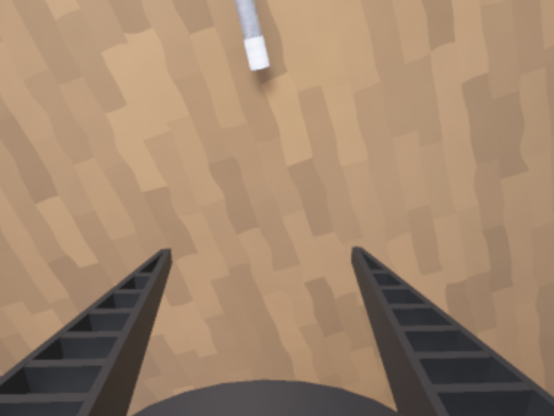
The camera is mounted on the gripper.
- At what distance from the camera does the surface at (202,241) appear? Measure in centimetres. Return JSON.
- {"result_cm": 28}
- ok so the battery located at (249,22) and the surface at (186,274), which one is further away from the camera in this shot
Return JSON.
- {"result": "surface at (186,274)"}
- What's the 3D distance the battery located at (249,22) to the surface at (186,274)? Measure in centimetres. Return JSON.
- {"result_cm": 16}
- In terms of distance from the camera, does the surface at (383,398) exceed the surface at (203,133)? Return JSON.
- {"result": true}
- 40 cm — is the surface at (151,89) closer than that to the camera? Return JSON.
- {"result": true}
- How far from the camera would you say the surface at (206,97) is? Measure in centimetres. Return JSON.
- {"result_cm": 24}
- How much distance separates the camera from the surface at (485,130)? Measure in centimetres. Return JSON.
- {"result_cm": 26}
